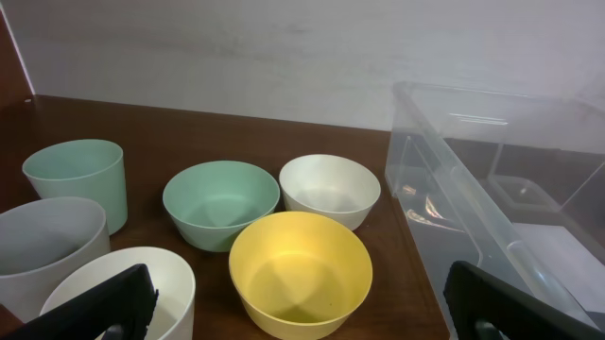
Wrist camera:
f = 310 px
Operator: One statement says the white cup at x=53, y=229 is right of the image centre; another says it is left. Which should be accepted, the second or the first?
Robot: the second
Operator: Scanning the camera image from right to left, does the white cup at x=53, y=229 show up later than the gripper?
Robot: yes
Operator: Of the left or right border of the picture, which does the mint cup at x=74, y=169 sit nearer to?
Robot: left
